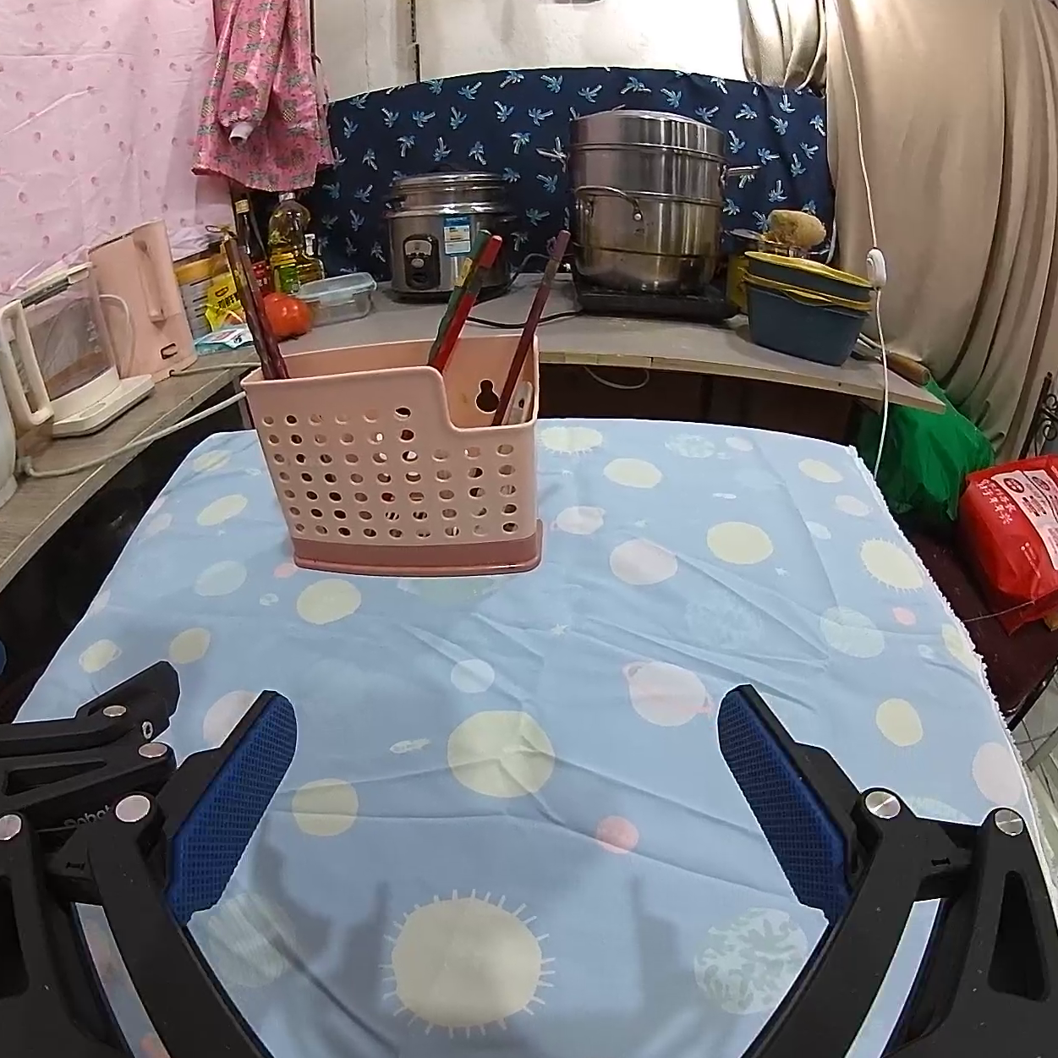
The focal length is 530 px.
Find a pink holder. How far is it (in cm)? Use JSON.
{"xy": [394, 473], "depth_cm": 31.5}
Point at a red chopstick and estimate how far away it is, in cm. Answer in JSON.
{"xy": [493, 243], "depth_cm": 27.8}
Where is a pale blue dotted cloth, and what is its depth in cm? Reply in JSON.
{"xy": [507, 865], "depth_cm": 20.1}
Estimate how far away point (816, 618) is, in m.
0.301
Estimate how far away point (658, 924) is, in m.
0.173
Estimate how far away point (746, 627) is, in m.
0.302
